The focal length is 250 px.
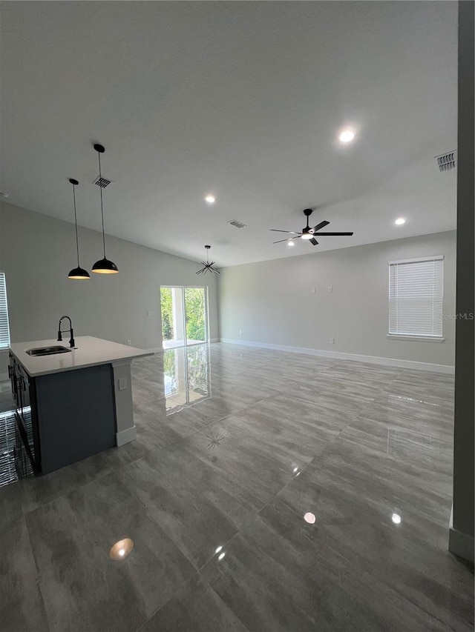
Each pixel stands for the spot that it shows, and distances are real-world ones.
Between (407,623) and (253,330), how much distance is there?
7.40m

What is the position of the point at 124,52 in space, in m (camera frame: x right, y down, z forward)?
(-0.90, -2.10, 2.01)

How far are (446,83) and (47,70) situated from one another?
3374mm

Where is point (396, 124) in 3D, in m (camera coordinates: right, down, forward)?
(1.57, -1.90, 2.49)

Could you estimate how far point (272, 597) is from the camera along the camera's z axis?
1269mm

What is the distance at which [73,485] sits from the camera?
2088 mm

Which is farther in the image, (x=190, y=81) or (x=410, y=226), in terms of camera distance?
(x=410, y=226)

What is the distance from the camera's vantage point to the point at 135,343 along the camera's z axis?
7297mm

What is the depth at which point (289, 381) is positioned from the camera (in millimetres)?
4699

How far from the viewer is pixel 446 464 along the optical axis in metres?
2.27

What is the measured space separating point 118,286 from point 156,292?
1147 millimetres

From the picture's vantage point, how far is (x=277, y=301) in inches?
305

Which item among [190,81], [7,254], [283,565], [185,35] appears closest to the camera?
[283,565]

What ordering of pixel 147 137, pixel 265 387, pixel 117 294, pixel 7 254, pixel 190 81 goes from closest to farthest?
1. pixel 190 81
2. pixel 147 137
3. pixel 265 387
4. pixel 7 254
5. pixel 117 294

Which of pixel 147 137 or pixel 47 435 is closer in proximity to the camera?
pixel 47 435

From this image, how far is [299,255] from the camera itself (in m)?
7.13

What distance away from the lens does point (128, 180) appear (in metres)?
3.91

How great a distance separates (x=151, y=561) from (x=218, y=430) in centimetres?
153

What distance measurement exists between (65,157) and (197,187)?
178 cm

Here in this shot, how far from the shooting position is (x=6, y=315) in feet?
17.3

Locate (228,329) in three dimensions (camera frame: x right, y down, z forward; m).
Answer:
(-0.35, 0.50, 9.38)

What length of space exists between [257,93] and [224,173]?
1.34m

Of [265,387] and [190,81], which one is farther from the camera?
[265,387]
